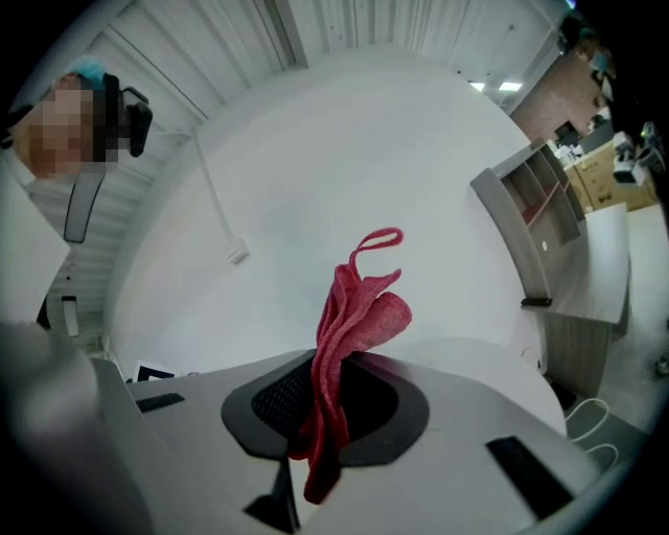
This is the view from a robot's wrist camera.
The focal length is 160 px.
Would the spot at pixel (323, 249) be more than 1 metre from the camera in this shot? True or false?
false
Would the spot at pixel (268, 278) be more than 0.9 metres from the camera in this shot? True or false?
false
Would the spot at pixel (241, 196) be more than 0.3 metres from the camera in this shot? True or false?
true
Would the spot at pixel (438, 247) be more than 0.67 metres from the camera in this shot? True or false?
false
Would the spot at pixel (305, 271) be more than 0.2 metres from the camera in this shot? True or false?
true
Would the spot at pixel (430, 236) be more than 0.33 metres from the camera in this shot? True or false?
true
